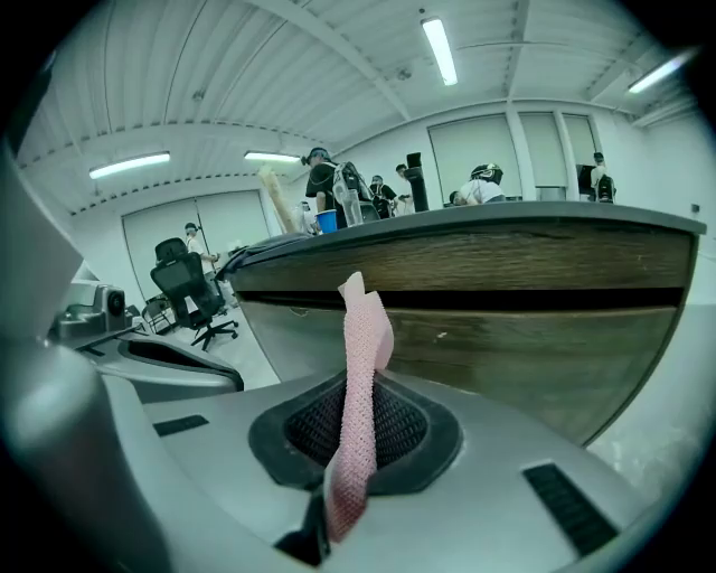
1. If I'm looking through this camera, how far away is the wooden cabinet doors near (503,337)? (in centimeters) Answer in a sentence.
Relative to the camera, the wooden cabinet doors near (503,337) sits at a depth of 12.3 centimeters.
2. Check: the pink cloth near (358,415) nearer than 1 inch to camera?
No.
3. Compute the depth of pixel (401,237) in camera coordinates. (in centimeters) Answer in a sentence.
Pixel (401,237) lies at roughly 13.6 centimeters from the camera.
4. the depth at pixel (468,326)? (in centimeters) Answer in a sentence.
The estimated depth of pixel (468,326) from the camera is 13.8 centimeters.
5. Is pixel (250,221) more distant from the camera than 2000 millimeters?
Yes.
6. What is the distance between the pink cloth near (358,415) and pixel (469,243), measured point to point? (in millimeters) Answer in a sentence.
As the crow flies, the pink cloth near (358,415) to pixel (469,243) is 136 millimeters.
